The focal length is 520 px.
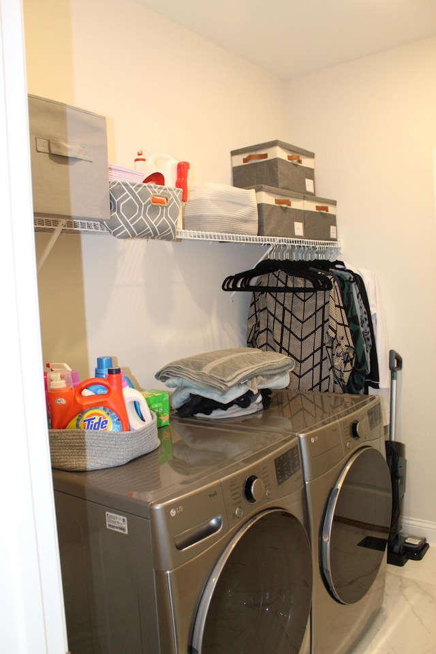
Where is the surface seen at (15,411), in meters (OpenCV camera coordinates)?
(-0.23, 0.09, 0.58)

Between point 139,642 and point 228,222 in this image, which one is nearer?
point 139,642

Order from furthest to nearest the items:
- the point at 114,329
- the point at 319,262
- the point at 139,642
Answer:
the point at 319,262, the point at 114,329, the point at 139,642

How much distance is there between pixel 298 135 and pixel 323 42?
55 cm

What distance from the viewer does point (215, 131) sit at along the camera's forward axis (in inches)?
96.9

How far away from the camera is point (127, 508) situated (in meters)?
1.13

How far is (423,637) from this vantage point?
2004 mm

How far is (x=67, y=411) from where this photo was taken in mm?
1399

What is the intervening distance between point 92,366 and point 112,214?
58 cm

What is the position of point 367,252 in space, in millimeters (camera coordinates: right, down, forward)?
(811, -405, 2836)

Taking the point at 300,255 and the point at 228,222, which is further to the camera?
the point at 300,255

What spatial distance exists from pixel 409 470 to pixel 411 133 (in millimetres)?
1746

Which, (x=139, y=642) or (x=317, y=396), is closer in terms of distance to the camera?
(x=139, y=642)

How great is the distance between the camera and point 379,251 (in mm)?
2793

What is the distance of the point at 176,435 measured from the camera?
166 centimetres

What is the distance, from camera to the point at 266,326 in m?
2.50

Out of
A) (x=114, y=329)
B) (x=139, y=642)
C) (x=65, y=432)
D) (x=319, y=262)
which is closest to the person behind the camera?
(x=139, y=642)

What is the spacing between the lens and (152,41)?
2.12m

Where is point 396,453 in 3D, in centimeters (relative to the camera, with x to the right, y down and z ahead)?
(87, 62, 255)

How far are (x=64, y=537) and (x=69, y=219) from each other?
2.71 feet

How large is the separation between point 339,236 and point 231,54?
43.0 inches

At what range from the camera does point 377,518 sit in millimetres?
1949

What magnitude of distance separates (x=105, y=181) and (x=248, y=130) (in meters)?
1.41
